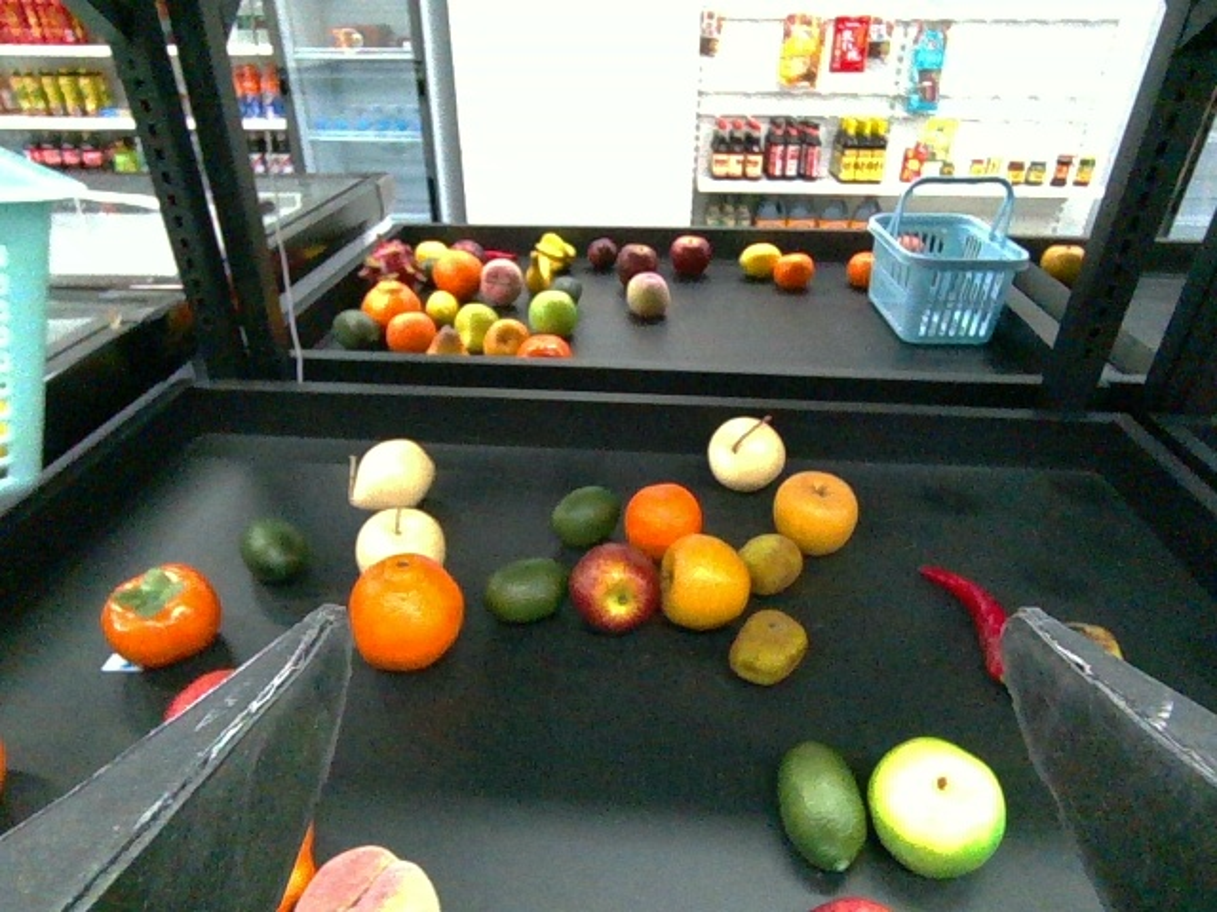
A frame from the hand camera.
<question>the red apple at (615, 578) how wide
Report lengths in meters. Format: JSON</question>
<answer>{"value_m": 0.084}</answer>
<question>Need depth of the red chili at (985, 612) from the camera. Report lengths in meters. Format: JSON</question>
<answer>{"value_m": 0.700}</answer>
<question>Given the tray at (563, 768) and the green lime at (525, 589), return the one closer to the camera. Format: JSON</question>
<answer>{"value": "tray"}</answer>
<question>Width of the green lime at (525, 589) please. Report lengths in meters. Format: JSON</question>
<answer>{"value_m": 0.074}</answer>
